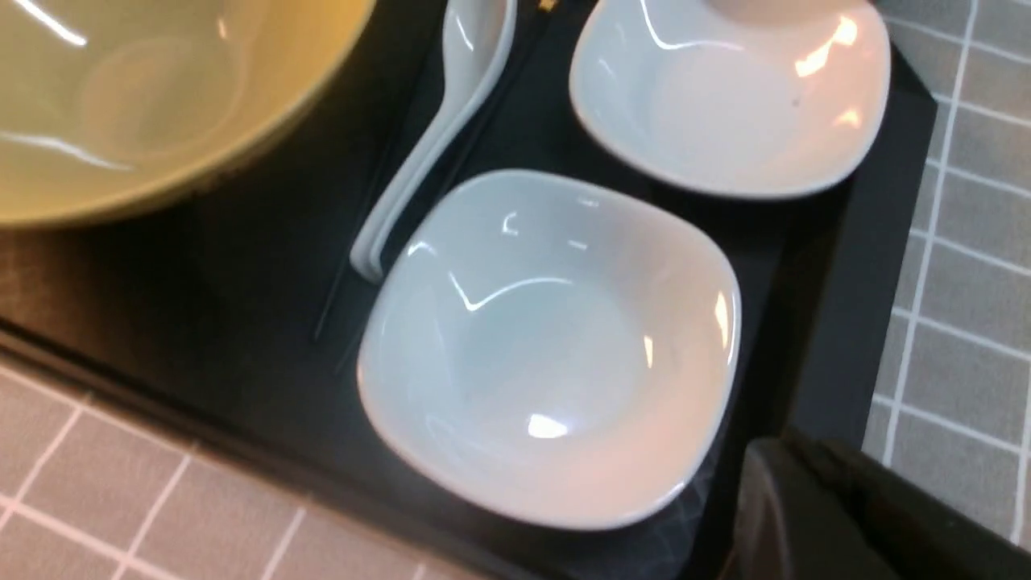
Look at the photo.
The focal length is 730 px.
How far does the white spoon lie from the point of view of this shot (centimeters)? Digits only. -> 33.8
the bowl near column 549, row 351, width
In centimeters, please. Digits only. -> 13.1
